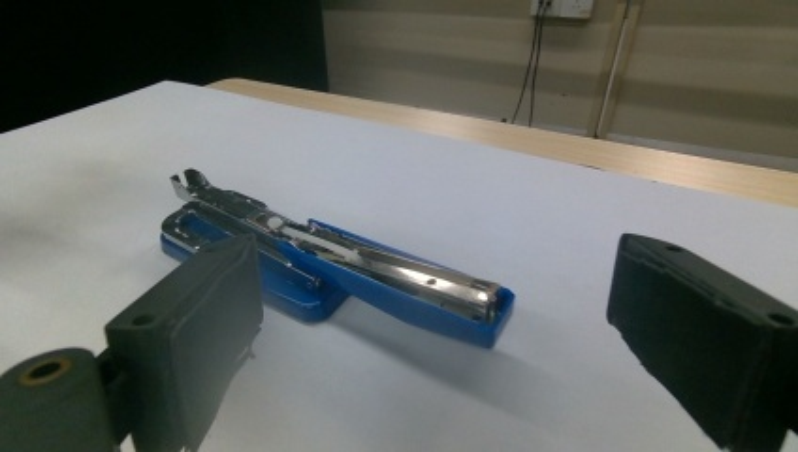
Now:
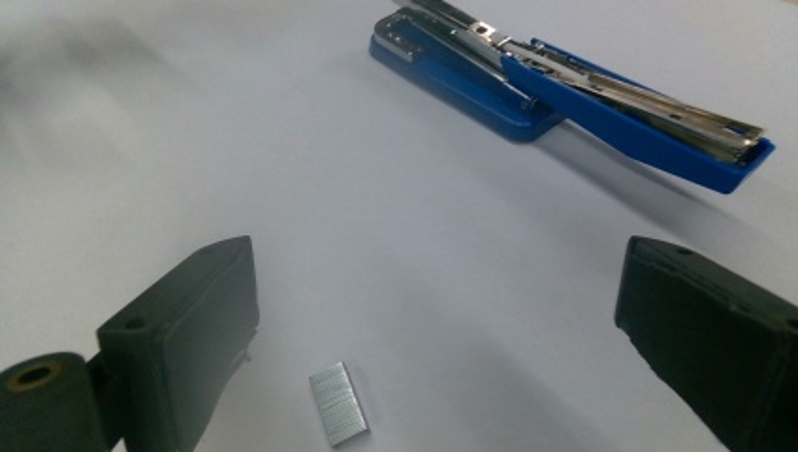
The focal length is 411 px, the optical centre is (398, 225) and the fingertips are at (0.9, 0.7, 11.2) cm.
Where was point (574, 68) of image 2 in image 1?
[346, 244]
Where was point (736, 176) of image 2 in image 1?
[490, 332]
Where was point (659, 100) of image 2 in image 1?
[418, 267]
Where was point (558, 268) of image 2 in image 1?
out of view
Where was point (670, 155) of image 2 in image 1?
[438, 319]
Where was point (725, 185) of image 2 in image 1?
[486, 341]
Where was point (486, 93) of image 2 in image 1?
[275, 278]
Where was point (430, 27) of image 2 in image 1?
[215, 220]
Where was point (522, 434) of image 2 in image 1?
out of view
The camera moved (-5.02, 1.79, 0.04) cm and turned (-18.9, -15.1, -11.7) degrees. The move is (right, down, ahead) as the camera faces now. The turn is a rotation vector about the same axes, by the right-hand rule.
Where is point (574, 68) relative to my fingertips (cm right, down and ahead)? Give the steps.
In image 1: (346, 244)
Lens distortion: small
With the camera's turn undone = (346, 244) rotated by (18.9, 15.1, 11.7) degrees = (467, 105)
Parallax in x = 467 - 574 = -107 px
Pixels from centre = 467 - 398 = 69 px
Depth = (focal length × move right - pixels from centre × move ahead) / parallax = (411 × (-5.02) - 69 × 0.04) / (-107) = (-2063.22 - 2.76) / (-107) = -2065.98 / (-107) = 19.3 cm
Right of the camera = (x - centre x) × depth / focal length = (574 - 398) × 19.3 / 411 = 8.3 cm
Down from the camera = (y - centre y) × depth / focal length = (68 - 225) × 19.3 / 411 = -7.4 cm
Offset = (right, down, depth) - fingertips = (8.3, -7.4, 19.3) - (0.9, 0.7, 11.2) = (7.4, -8.1, 8.1) cm
Between the fingers? no
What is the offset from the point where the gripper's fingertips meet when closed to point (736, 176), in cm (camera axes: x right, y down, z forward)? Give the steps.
In image 1: (490, 332)
Lens distortion: small
With the camera's turn undone = (490, 332) rotated by (18.9, 15.1, 11.7) degrees = (596, 226)
Parallax in x = 596 - 736 = -140 px
Pixels from centre = 596 - 398 = 198 px
Depth = (focal length × move right - pixels from centre × move ahead) / parallax = (411 × (-5.02) - 198 × 0.04) / (-140) = (-2063.22 - 7.92) / (-140) = -2071.14 / (-140) = 14.8 cm
Right of the camera = (x - centre x) × depth / focal length = (736 - 398) × 14.8 / 411 = 12.2 cm
Down from the camera = (y - centre y) × depth / focal length = (176 - 225) × 14.8 / 411 = -1.8 cm
Offset = (right, down, depth) - fingertips = (12.2, -1.8, 14.8) - (0.9, 0.7, 11.2) = (11.3, -2.5, 3.6) cm
Between the fingers? no
